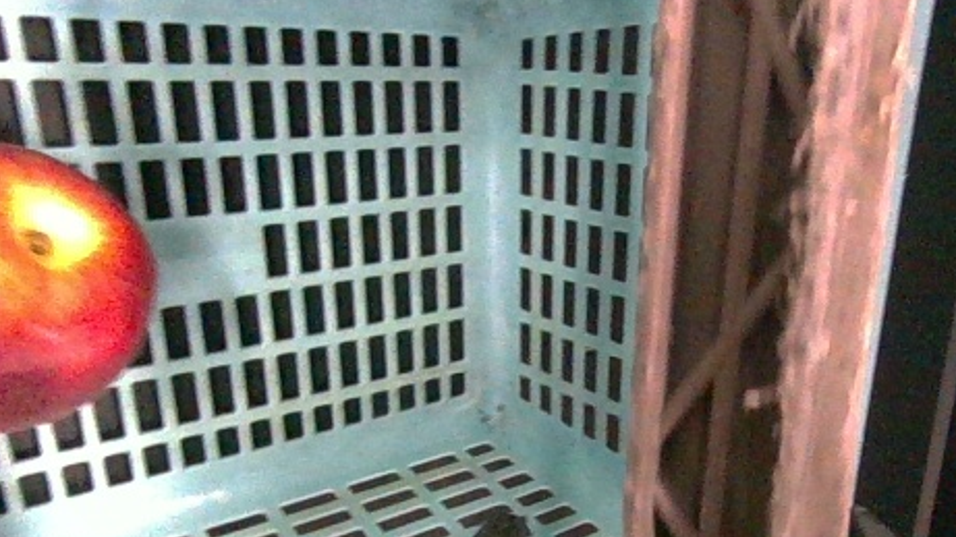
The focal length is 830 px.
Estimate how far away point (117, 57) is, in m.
0.274
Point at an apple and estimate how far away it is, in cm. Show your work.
Location: (50, 274)
Opposite edges: (48, 158), (48, 419)
Size in the image = 419 - 158 = 261 px
True size ≈ 7.3 cm
Distance from the camera = focal length * true size / size in the image = 830 * 7.3 / 261 = 23.2 cm
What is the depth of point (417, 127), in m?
0.353
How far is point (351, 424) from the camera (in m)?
0.372
